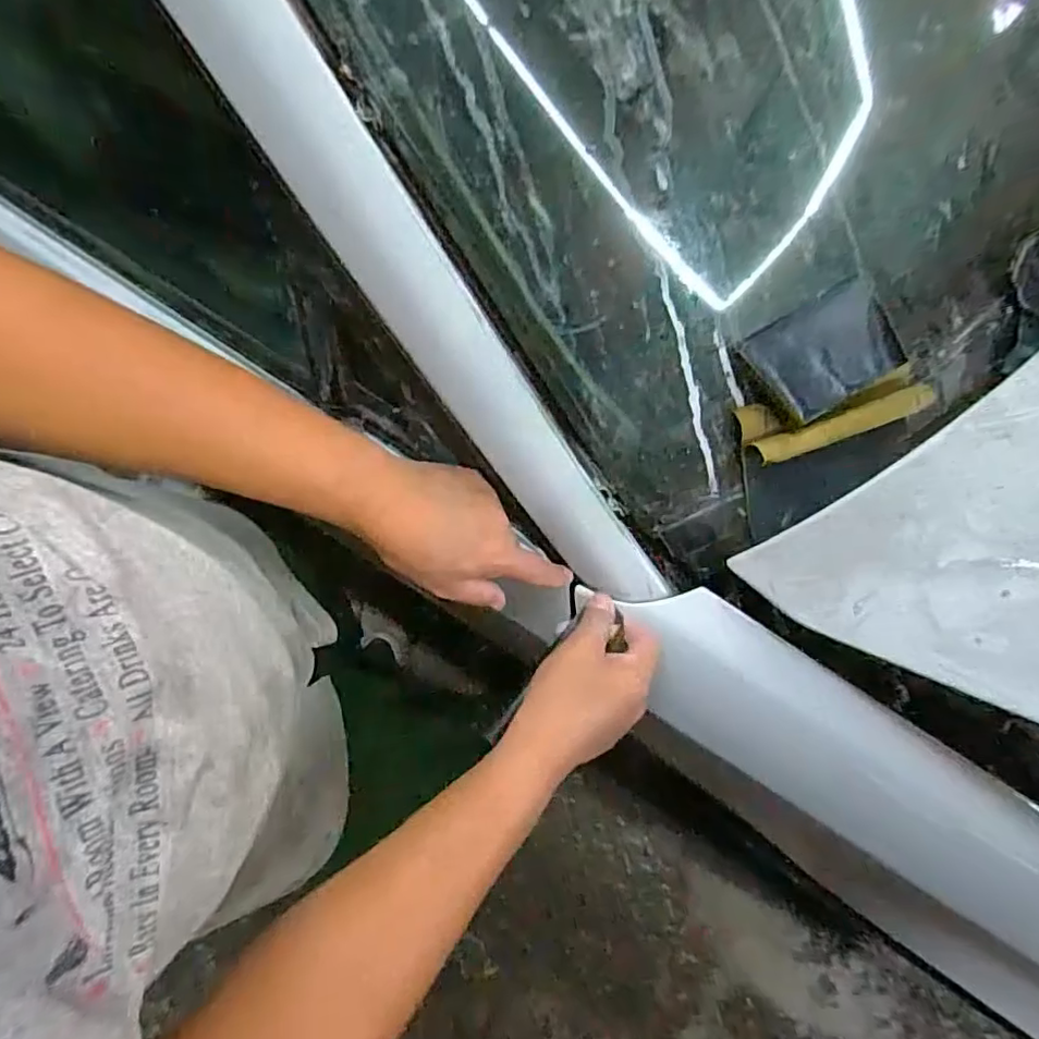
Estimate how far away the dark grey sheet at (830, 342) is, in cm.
44.1
